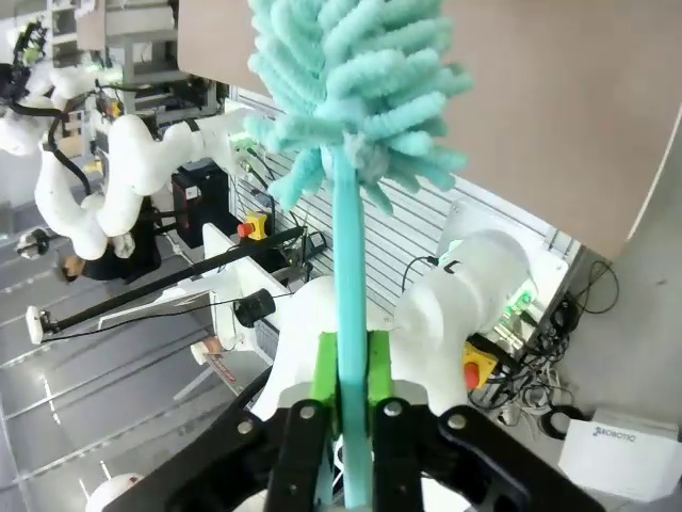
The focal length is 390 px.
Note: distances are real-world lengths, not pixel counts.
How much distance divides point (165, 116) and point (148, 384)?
2167 millimetres

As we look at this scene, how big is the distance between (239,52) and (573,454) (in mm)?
1757

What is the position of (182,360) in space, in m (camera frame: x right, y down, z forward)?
(-1.434, 0.872, 3.215)

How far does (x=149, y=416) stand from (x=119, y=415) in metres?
0.260

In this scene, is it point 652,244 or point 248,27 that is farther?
point 652,244

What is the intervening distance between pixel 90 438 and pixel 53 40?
16.790ft

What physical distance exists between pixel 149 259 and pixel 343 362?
3115 millimetres

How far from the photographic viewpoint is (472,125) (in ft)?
1.513

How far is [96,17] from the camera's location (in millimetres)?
1573

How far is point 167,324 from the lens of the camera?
349.5 cm

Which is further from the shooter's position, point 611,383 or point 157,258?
point 157,258

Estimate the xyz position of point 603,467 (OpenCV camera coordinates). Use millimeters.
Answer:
(1040, 806, 1109)

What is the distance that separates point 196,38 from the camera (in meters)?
0.864

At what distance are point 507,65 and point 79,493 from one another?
3.187 meters

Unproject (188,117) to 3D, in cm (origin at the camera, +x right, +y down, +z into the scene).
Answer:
(-102.9, -98.3, 232.4)

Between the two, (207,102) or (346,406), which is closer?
(346,406)

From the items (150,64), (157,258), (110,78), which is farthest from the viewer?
(157,258)

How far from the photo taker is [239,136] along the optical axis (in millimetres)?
997

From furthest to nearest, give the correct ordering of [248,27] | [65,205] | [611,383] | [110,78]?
[110,78] > [611,383] > [65,205] > [248,27]

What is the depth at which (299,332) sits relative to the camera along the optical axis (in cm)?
42.0

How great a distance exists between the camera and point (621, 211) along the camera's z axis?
1.165ft

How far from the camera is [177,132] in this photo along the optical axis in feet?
2.969

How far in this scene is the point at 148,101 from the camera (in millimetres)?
2147
